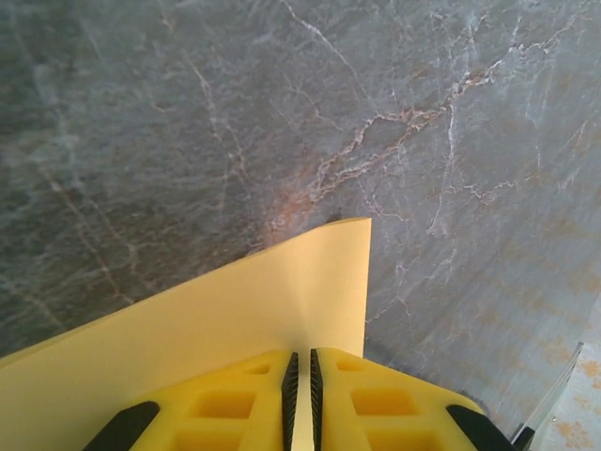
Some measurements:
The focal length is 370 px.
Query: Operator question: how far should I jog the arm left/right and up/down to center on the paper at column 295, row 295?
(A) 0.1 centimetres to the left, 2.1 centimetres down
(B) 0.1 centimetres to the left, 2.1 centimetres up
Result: B
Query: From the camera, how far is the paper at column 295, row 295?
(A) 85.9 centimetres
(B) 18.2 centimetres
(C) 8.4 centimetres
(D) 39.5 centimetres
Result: C
